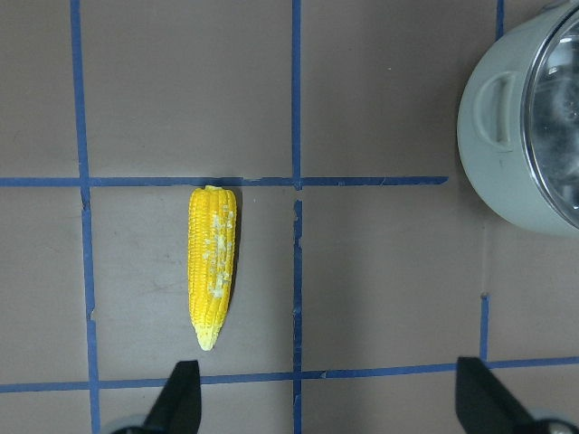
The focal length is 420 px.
Which one's further back, the spot at pixel <542, 419> or the spot at pixel <55, 157>? Answer in a sentence.
=> Measured from the camera, the farther of the spot at pixel <542, 419> and the spot at pixel <55, 157> is the spot at pixel <542, 419>.
